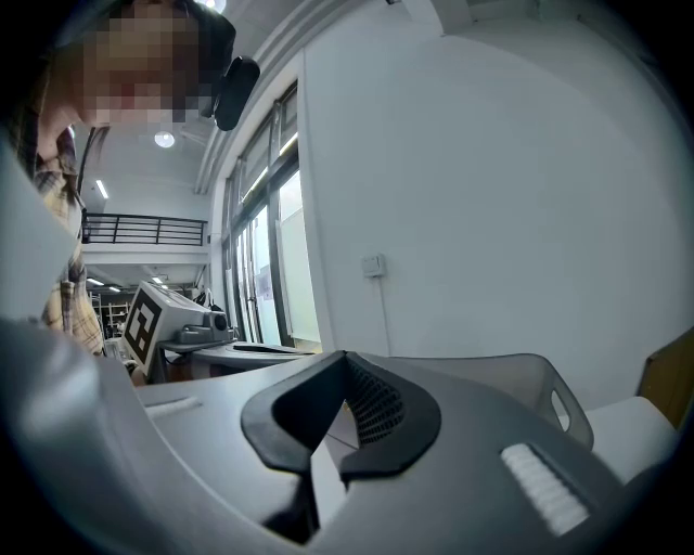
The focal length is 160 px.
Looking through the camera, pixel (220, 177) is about 3.37 m away.
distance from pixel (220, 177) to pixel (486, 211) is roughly 5.41 m
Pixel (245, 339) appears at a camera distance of 2.60 m.
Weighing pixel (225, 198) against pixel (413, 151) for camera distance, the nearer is pixel (413, 151).
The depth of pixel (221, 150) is 2.82 m.
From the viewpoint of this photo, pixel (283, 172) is 1.62 m away.
